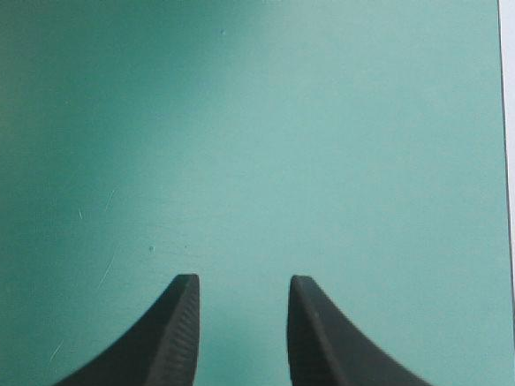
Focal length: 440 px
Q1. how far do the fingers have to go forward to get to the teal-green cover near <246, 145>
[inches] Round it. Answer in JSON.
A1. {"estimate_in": 13}

